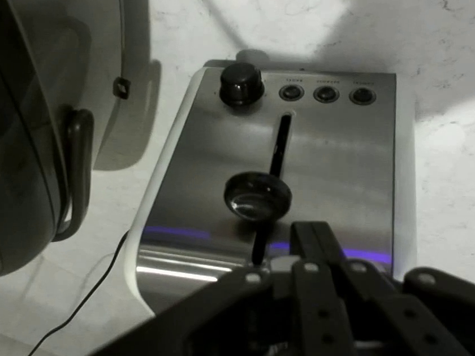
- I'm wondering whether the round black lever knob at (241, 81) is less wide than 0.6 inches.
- no
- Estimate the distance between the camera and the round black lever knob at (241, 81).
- 10.3 inches
